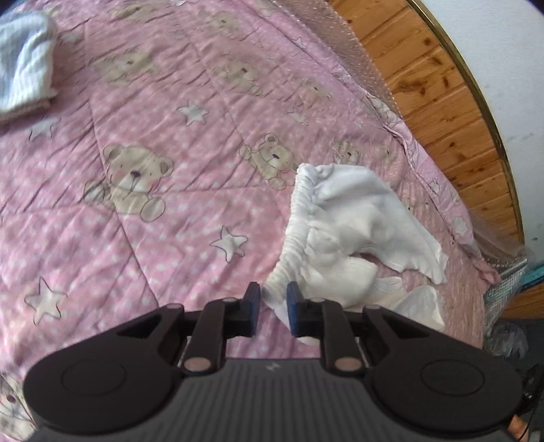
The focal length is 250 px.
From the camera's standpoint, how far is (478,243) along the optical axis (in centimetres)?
62.0

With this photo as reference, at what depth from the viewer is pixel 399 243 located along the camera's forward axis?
313mm

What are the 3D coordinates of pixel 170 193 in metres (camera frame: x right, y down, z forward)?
(-0.073, -0.026, 0.167)

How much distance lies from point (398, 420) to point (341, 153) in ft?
1.045

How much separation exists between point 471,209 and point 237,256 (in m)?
0.712

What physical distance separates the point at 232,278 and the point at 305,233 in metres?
0.065

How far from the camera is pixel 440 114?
0.401m

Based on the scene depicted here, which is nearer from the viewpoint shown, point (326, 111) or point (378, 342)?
point (378, 342)

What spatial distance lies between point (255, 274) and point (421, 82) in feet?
1.529

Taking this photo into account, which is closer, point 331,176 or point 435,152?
point 331,176

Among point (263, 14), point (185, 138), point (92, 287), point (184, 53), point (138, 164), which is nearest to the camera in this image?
point (92, 287)

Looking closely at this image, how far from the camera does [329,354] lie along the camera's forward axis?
63 millimetres

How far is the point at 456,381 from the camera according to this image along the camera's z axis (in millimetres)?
43

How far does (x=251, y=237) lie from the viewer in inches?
7.75

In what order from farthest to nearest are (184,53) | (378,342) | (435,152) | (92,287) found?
(435,152), (184,53), (92,287), (378,342)

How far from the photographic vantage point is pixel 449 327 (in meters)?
0.410

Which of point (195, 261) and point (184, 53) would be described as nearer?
point (195, 261)

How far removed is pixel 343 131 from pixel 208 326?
1.081 feet

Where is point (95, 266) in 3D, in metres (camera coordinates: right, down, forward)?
(-0.107, 0.021, 0.123)

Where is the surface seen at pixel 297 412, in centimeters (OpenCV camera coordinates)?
(0.5, 3.8, 4.3)

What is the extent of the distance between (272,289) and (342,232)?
0.306ft

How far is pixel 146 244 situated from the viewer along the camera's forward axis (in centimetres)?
14.8

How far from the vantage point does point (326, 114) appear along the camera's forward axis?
32.5cm
